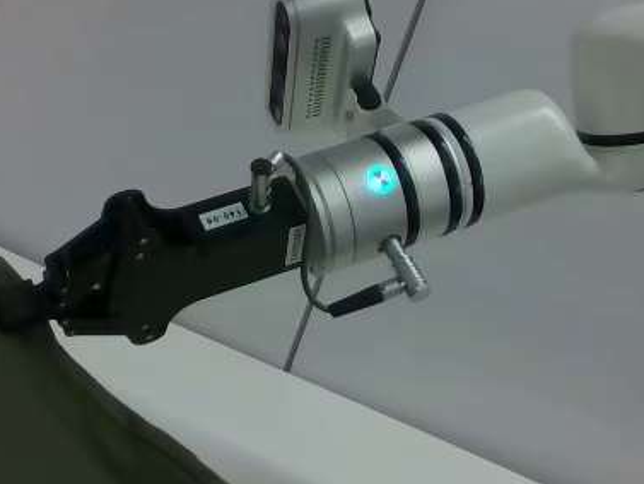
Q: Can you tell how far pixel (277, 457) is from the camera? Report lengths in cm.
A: 67.5
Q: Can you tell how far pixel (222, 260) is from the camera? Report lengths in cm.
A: 47.6
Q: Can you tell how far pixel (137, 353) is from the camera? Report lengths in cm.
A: 78.4
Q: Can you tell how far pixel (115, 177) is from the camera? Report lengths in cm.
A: 91.8
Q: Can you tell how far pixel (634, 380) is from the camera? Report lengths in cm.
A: 81.7
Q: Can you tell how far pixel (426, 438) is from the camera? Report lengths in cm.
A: 83.9
